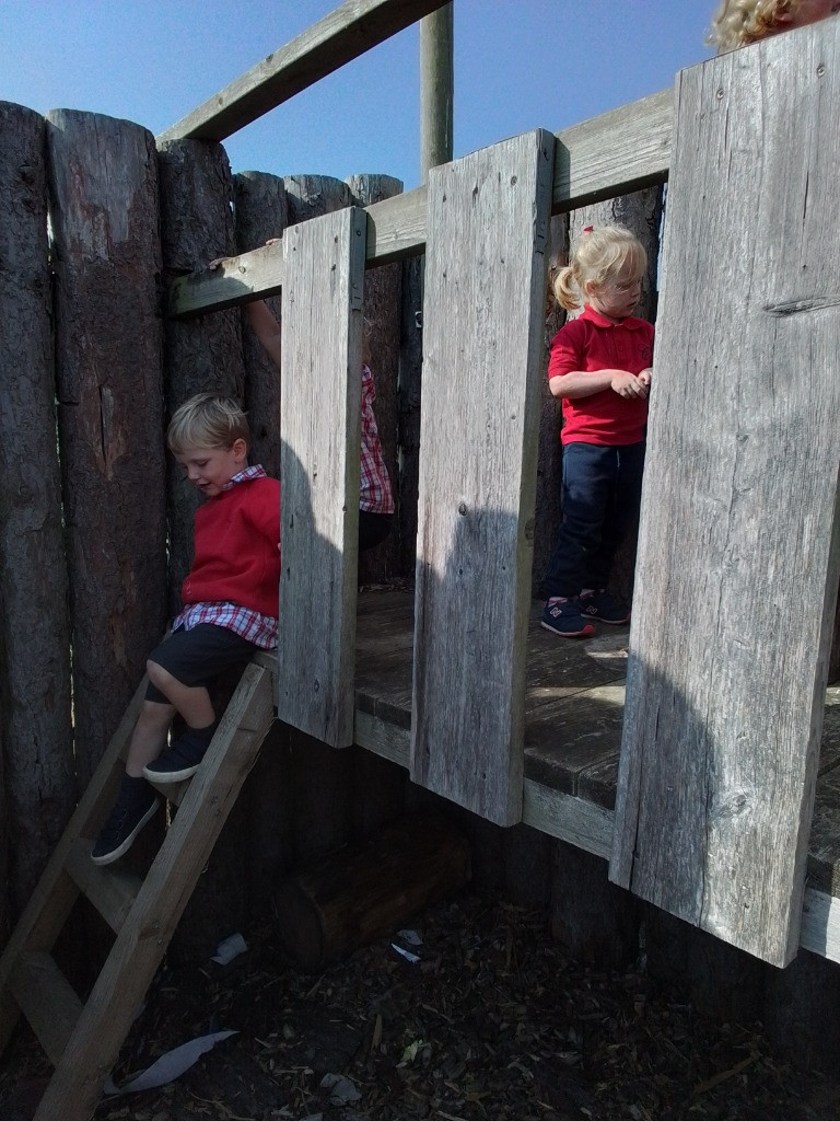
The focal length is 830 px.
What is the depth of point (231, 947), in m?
3.291
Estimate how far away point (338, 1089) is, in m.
2.686
